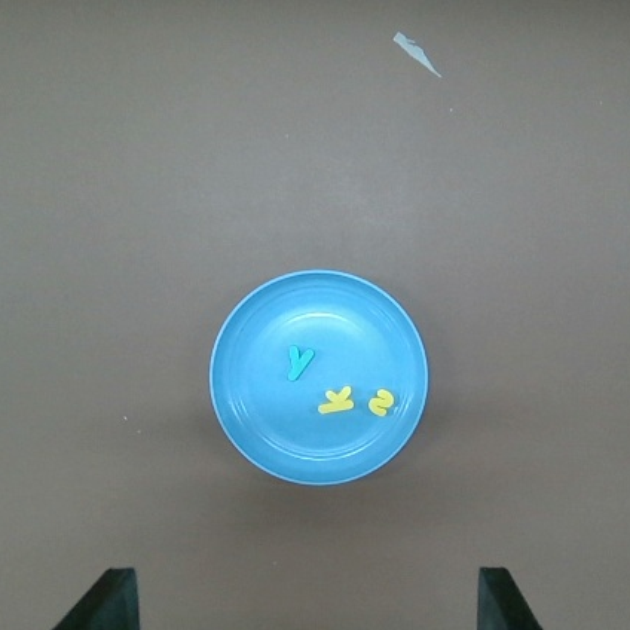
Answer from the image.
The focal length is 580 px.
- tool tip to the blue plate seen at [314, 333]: 15 inches
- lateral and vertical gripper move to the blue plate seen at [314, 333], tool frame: left by 1 inch; up by 2 inches
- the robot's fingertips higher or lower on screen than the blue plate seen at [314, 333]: lower
